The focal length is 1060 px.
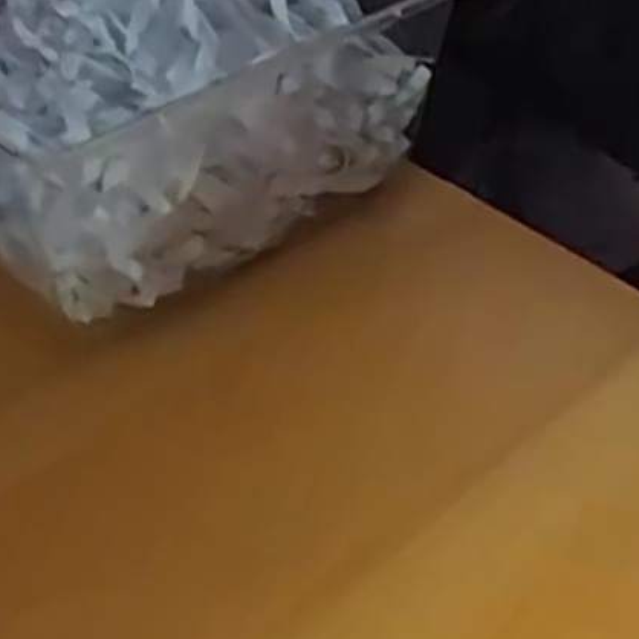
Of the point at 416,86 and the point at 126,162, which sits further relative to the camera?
the point at 416,86

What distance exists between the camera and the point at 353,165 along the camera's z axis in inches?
25.31

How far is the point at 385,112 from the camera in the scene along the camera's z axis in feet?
2.079

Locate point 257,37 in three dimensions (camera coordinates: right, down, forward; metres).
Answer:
(-0.035, -0.158, 0.603)

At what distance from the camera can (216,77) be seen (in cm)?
56.9

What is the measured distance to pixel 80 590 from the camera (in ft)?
1.694

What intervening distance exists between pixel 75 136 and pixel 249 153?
9.4 centimetres

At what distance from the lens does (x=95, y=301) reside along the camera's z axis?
1.807ft

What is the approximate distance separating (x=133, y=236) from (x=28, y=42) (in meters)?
0.127

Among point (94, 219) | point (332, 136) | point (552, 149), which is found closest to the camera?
point (94, 219)

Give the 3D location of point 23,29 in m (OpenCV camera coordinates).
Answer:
(-0.158, -0.155, 0.577)

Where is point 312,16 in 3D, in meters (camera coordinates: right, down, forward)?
(-0.004, -0.177, 0.628)

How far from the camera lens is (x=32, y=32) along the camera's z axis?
0.576m

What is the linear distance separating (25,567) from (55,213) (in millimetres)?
179

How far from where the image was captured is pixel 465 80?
93.9 centimetres

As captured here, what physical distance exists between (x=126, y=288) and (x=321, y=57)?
170 mm

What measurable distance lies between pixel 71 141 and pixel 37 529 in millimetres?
197

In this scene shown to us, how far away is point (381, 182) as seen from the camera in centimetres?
65.5

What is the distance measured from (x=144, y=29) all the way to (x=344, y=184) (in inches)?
6.29

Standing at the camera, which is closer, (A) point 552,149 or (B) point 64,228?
(B) point 64,228

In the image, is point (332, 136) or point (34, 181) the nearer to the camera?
point (34, 181)

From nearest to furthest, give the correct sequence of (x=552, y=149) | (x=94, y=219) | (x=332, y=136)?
(x=94, y=219) < (x=332, y=136) < (x=552, y=149)

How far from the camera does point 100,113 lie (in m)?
0.560
